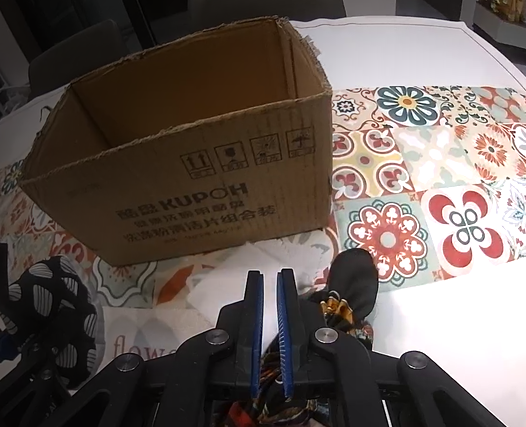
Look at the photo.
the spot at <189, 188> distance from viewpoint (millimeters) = 196
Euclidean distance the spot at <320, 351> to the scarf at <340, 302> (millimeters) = 126
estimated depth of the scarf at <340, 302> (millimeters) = 194
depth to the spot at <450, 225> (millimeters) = 254
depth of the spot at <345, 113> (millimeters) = 363
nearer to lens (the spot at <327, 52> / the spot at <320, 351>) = spot at <320, 351>
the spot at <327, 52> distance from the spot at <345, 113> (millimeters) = 182
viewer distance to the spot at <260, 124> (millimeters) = 159
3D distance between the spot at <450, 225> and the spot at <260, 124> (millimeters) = 222
